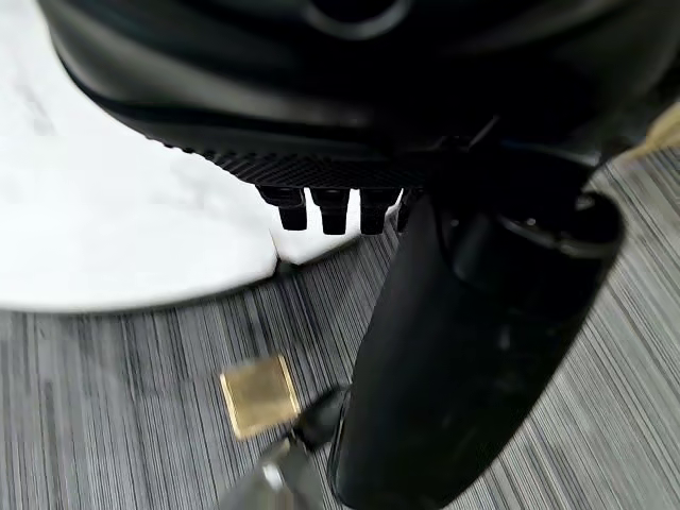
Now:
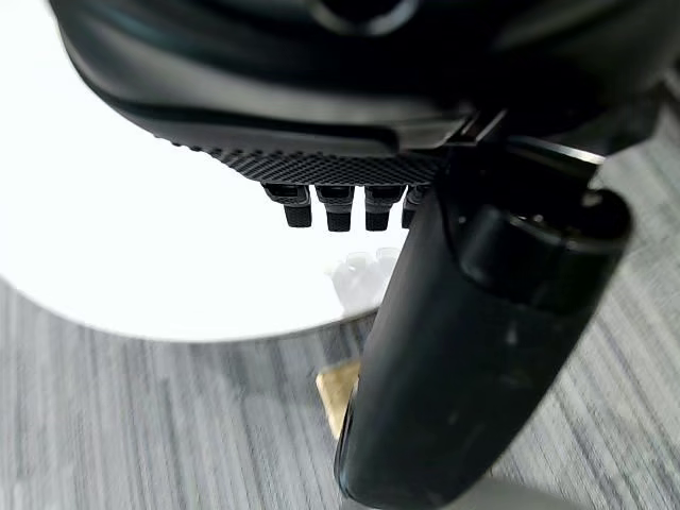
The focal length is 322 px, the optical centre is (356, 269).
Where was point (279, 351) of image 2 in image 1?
[181, 349]
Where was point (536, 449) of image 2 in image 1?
hidden
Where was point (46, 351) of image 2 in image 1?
out of view
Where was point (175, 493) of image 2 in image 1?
[53, 500]
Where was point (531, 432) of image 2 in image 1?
hidden
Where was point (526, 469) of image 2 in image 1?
hidden
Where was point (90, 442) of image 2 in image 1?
out of view
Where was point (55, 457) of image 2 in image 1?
out of view
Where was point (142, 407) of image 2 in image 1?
[21, 409]
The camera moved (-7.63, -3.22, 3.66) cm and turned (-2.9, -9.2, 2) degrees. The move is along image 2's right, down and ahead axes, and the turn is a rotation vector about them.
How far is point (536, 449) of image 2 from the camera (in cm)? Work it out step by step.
Match in image 1: hidden, so can't triangulate
Estimated depth ~ 54.0 cm
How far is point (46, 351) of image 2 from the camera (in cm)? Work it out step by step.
Match in image 1: out of view, so can't triangulate
Estimated depth ~ 71.9 cm
